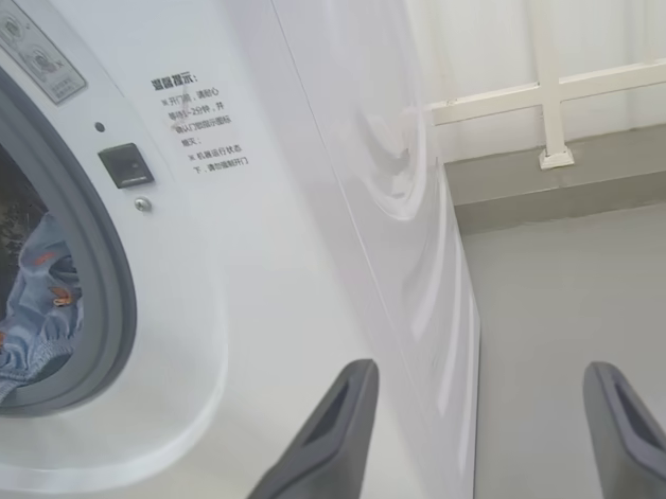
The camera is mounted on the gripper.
> I need to know if the spot at pixel (102, 361) is closer than 19cm to the camera. (yes/no)
no
> Compare the depth of the spot at pixel (399, 460) and the spot at pixel (577, 246); which is closer to the camera? Use a full sentence.
Between the spot at pixel (399, 460) and the spot at pixel (577, 246), the one more in the foreground is the spot at pixel (399, 460).
> please estimate depth for the spot at pixel (487, 197)
Answer in centimetres. Round it. Use a full sentence.
As far as I can tell, the spot at pixel (487, 197) is 91cm from the camera.
> which one closer to camera, the spot at pixel (484, 286) or the spot at pixel (247, 344)? Use a full sentence.
Looking at the spot at pixel (484, 286) and the spot at pixel (247, 344), what sits nearer the lens is the spot at pixel (247, 344).
> Estimate the distance from the camera to the spot at pixel (128, 15). Answer in centimetres. Round it. Tell me briefly.
The depth of the spot at pixel (128, 15) is 24cm.
